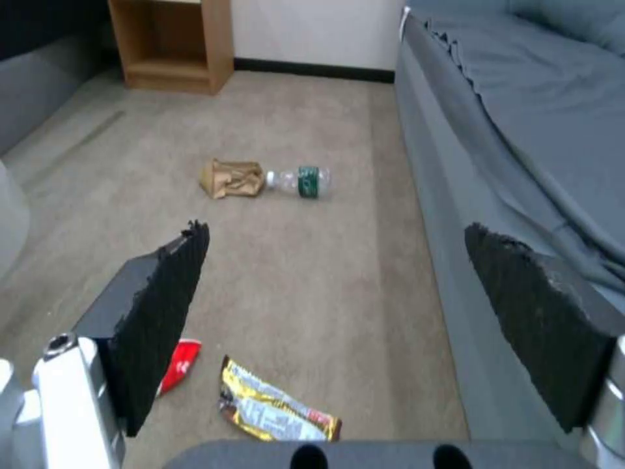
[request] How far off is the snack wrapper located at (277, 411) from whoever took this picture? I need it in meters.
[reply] Around 0.480 meters.
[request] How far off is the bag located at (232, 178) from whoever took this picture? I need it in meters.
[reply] Around 0.881 meters.
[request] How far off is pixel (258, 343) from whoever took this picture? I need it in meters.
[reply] Around 0.575 meters.
